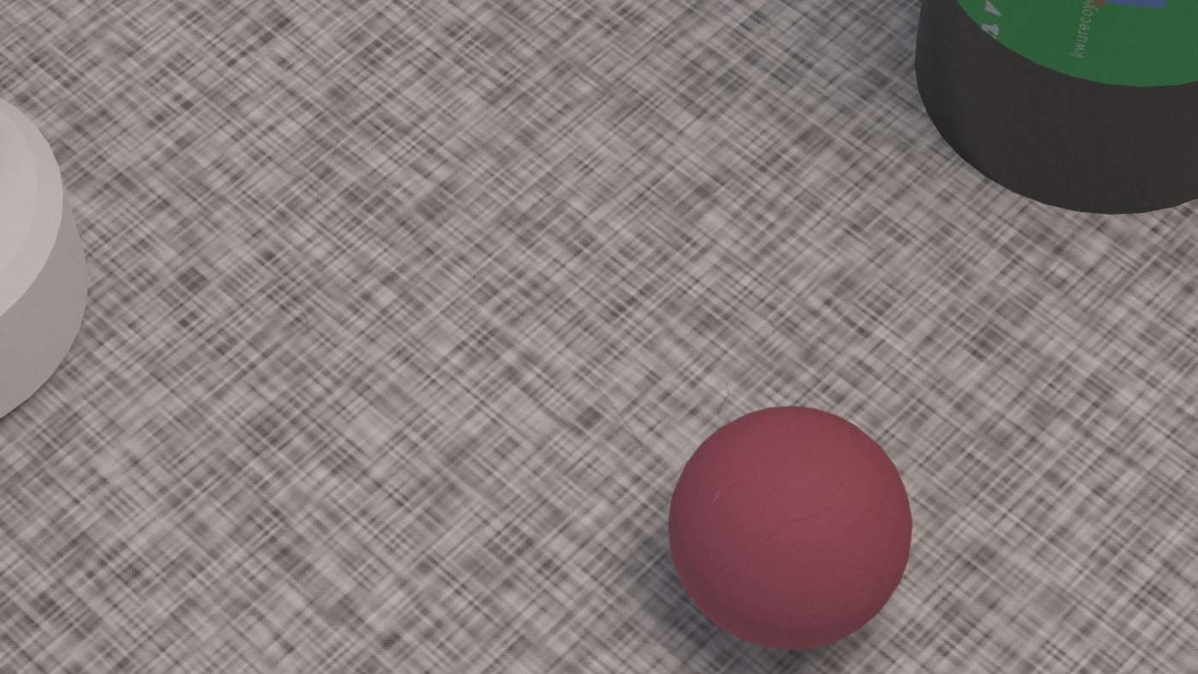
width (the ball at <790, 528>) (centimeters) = 4.2
